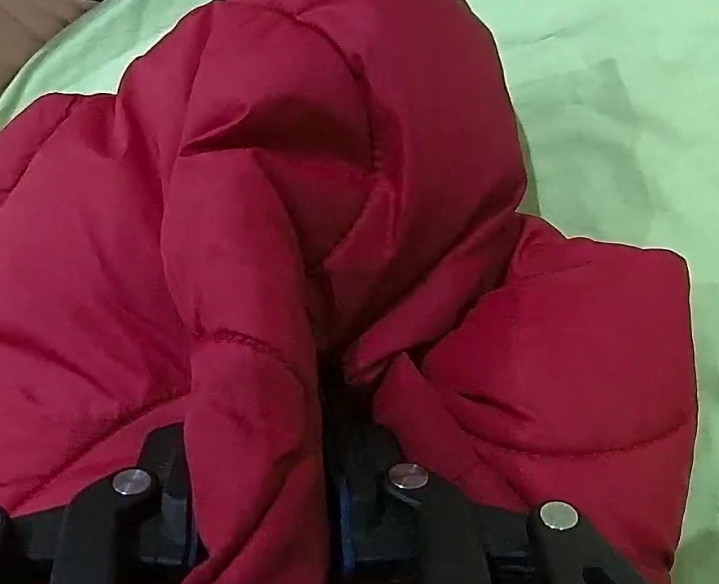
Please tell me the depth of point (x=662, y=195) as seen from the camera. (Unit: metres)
From the viewpoint of this photo, point (x=662, y=195) is 0.135 m away.
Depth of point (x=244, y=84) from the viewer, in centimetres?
The estimated depth of point (x=244, y=84) from the camera is 9.2 cm.
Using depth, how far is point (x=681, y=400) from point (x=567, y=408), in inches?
As the crow flies, point (x=681, y=400) to point (x=567, y=408) is 1.2 in.
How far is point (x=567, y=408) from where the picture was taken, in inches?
Measured from the camera, point (x=567, y=408) is 4.0 in away.
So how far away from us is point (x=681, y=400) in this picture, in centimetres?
The depth of point (x=681, y=400) is 9.8 cm.
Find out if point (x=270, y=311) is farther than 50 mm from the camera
yep
